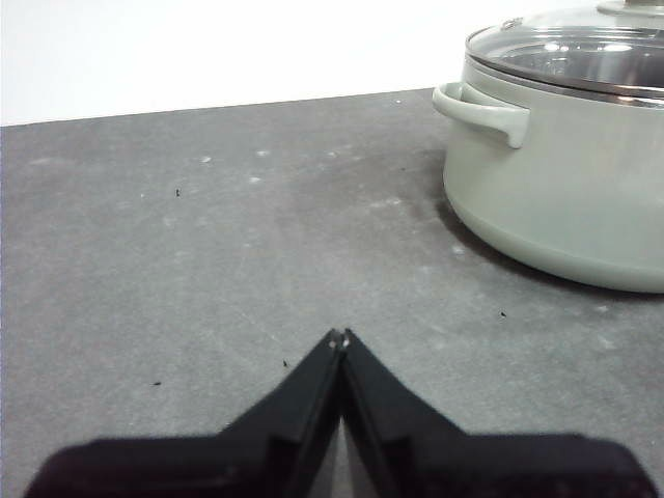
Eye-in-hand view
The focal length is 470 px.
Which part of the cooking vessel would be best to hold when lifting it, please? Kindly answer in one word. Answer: Handles
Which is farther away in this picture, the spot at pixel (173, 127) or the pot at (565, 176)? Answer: The spot at pixel (173, 127)
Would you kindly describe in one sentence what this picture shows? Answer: A pale green pot with a glass lid sits at the right of a grey, speckled surface, with a dark gripper visible at the bottom edge.
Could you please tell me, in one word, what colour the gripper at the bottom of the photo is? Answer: Black
